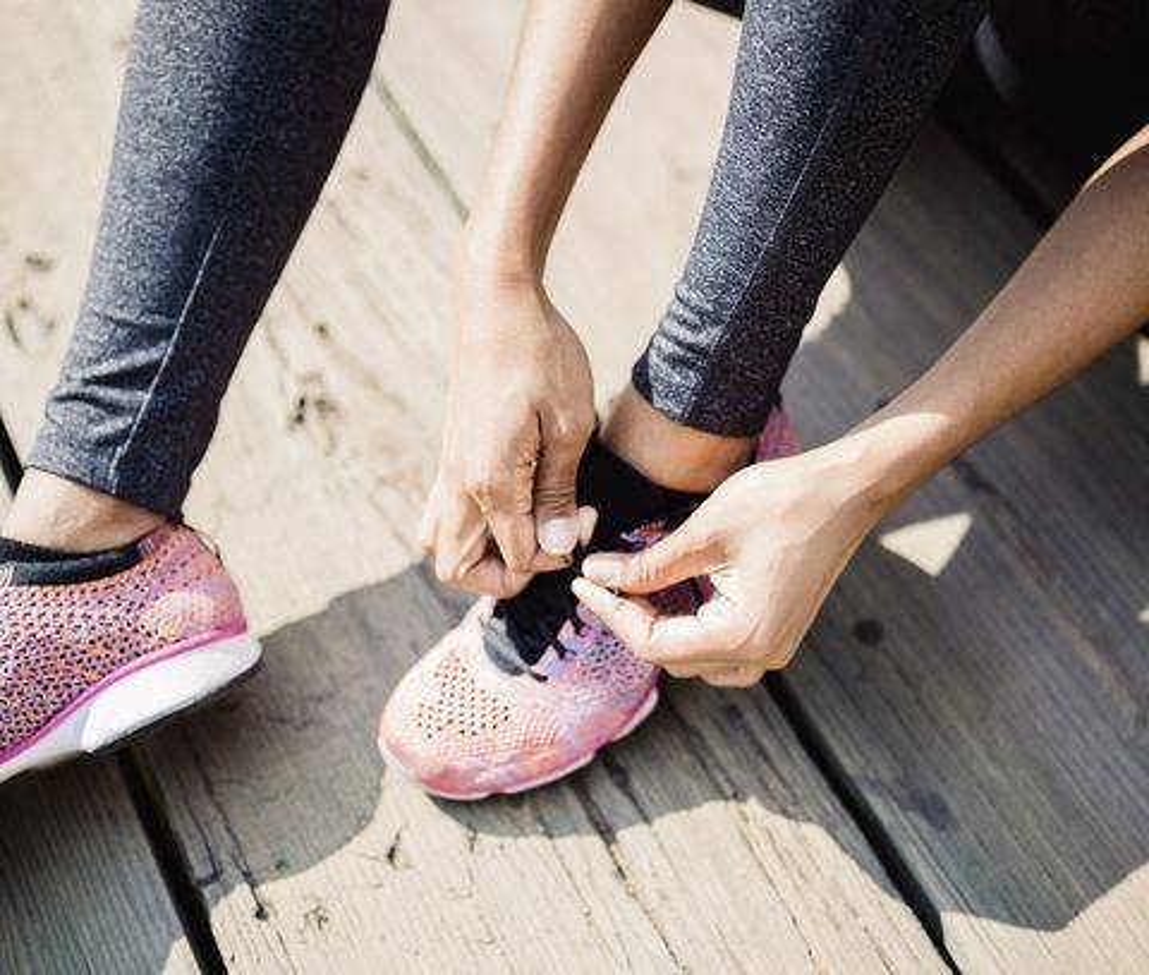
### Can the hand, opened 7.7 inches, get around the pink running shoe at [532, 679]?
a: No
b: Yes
b: Yes

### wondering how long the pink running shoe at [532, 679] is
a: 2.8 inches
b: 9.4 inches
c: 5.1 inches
b: 9.4 inches

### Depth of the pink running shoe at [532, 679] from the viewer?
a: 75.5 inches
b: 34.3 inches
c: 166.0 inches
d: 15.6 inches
b: 34.3 inches

